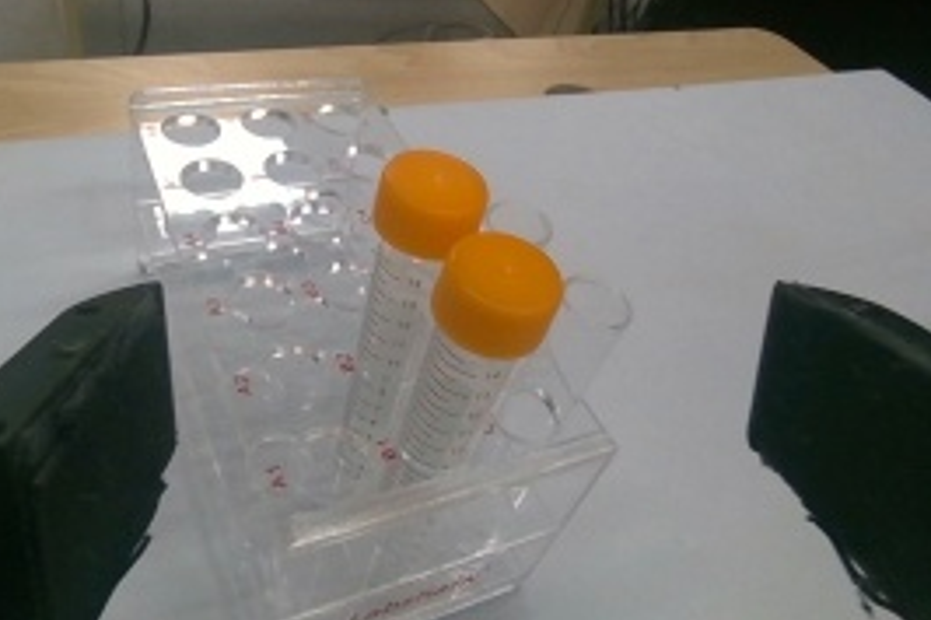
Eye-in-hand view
the orange cap at column 495, row 299 width across: 20 mm
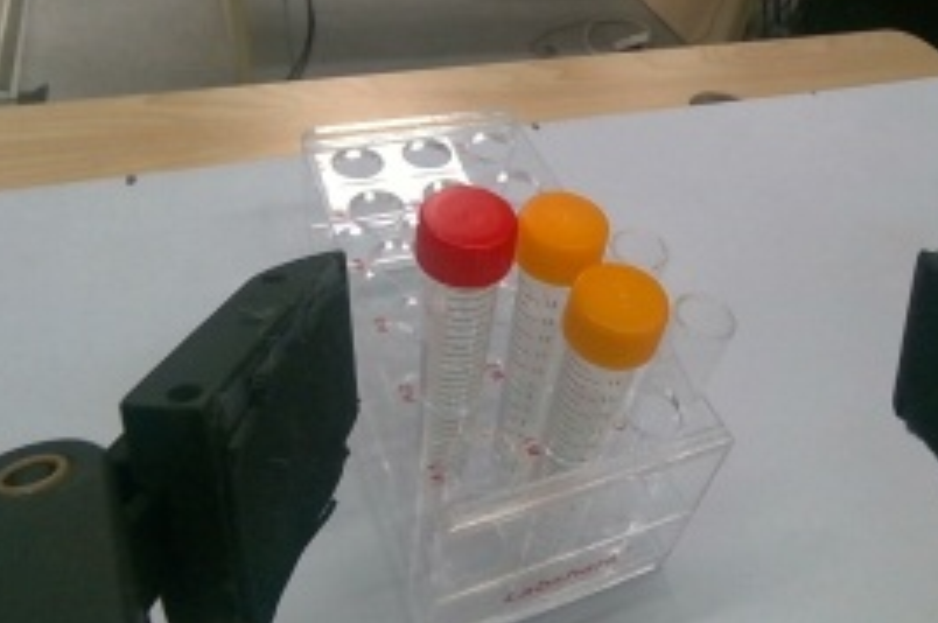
the red cap at column 470, row 225 width across: 20 mm
